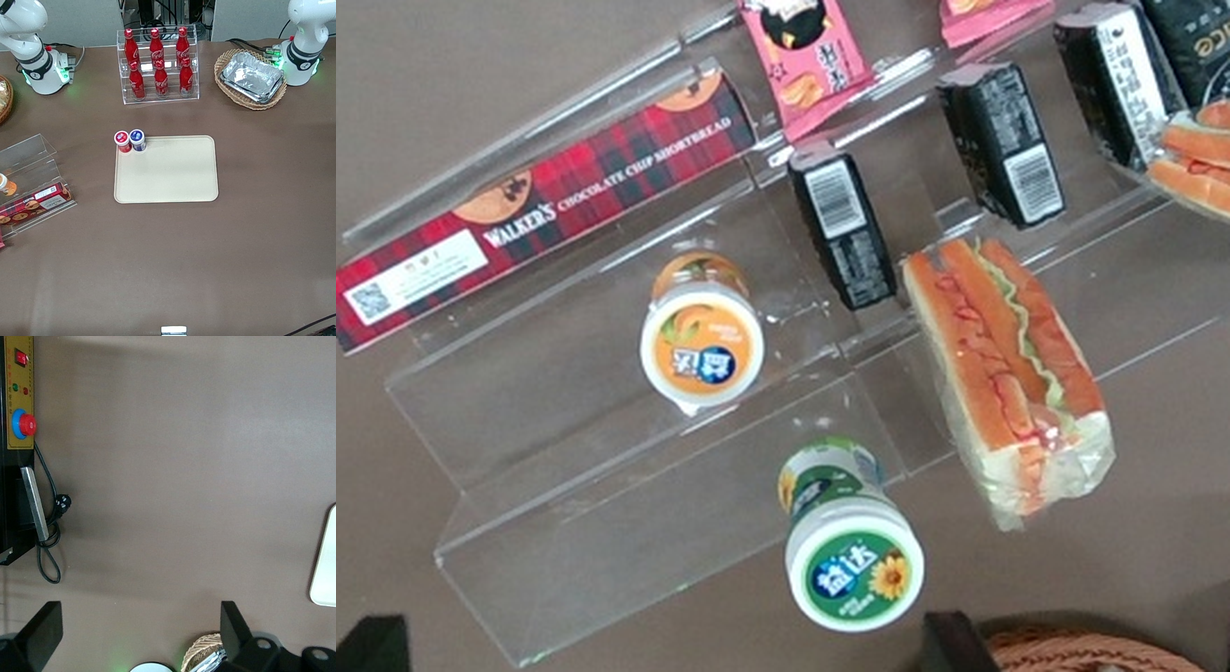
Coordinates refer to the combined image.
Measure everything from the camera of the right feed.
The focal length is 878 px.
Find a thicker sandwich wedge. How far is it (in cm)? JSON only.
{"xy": [1011, 375], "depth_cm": 33.6}
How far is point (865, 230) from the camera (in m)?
0.405
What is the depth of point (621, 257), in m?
0.534
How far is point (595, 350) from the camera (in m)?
0.558
